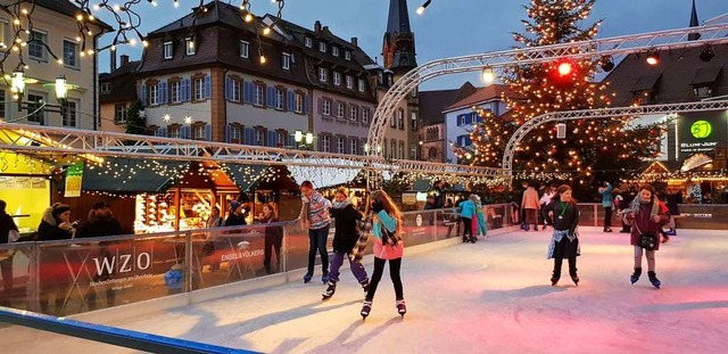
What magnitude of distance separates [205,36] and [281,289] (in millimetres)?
25204

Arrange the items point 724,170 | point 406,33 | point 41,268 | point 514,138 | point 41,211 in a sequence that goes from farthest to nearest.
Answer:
1. point 406,33
2. point 724,170
3. point 514,138
4. point 41,211
5. point 41,268

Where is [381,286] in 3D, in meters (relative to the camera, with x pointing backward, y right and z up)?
(-9.82, 0.27, -1.70)

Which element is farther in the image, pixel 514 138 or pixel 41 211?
pixel 514 138

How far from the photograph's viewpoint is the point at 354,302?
8453 millimetres

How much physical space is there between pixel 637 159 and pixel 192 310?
77.0ft

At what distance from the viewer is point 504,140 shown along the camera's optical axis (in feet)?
90.6

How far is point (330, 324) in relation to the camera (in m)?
6.99

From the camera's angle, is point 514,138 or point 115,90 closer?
point 514,138

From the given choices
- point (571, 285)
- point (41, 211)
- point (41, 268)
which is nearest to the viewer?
point (41, 268)

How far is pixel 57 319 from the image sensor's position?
8.17 ft

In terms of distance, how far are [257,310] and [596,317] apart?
162 inches

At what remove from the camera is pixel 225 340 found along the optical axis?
6266mm

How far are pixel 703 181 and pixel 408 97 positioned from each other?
27.0 metres

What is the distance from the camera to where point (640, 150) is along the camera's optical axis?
26.9 metres

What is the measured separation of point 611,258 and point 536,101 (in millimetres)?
14040

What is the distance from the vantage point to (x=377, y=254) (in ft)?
23.4

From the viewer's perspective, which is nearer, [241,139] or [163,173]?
[163,173]

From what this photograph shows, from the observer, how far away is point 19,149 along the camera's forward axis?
10.7 m

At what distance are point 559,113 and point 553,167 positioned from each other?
271 centimetres

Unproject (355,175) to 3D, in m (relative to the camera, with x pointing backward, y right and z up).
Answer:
(-19.64, -0.27, 0.04)

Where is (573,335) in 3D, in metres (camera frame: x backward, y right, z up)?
(-6.50, 2.16, -1.63)

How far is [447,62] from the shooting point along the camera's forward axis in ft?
55.0
